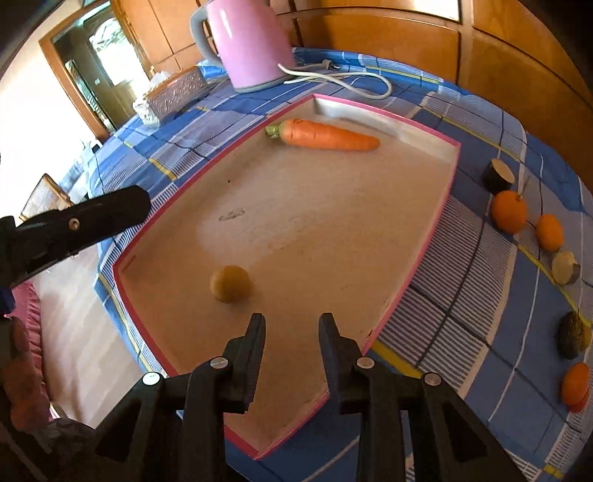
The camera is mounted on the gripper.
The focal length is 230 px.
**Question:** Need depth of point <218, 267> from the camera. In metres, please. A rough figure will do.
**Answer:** approximately 0.17 metres

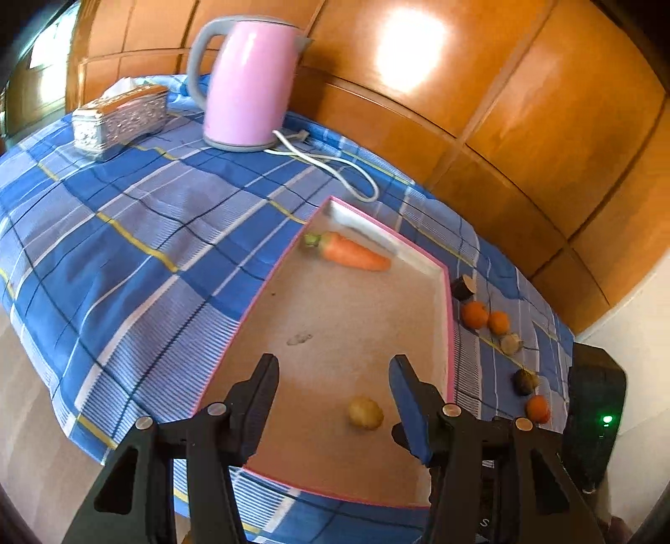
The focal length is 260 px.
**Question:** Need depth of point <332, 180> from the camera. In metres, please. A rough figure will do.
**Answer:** approximately 0.40 metres

